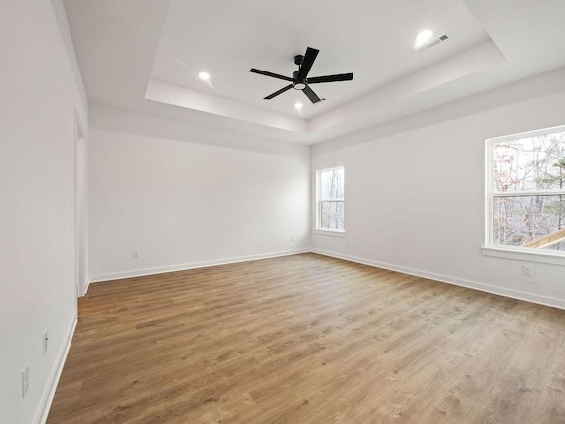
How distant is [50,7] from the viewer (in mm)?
1652

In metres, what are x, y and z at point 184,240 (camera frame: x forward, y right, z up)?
(4.72, -1.81, -0.53)

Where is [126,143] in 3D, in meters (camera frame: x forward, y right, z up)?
(4.18, -2.54, 1.11)

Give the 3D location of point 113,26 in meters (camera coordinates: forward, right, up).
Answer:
(2.25, -1.48, 1.62)

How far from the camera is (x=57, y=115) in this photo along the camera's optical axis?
1.88 metres

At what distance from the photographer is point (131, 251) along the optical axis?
166 inches

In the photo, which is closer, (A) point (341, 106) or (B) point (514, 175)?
(B) point (514, 175)

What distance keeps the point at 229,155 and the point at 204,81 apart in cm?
162

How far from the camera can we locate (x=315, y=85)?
13.2ft

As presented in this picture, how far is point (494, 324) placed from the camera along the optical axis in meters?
2.57

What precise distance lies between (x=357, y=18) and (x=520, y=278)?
363 cm

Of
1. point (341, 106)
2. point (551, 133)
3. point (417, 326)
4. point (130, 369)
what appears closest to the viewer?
point (130, 369)

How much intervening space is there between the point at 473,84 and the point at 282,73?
8.21 ft

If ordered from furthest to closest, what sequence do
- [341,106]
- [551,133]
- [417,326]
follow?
[341,106] → [551,133] → [417,326]

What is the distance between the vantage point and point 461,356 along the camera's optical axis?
2027mm

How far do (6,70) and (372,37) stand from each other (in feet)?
10.2

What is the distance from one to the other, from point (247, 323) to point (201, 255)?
2.63 meters

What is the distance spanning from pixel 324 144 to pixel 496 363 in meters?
5.06

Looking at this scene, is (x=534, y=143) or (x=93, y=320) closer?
(x=93, y=320)

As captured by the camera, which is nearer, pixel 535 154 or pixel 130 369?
pixel 130 369

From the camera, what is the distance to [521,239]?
3.36 metres

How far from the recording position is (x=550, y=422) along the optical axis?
1.43 meters

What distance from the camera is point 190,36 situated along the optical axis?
9.23ft
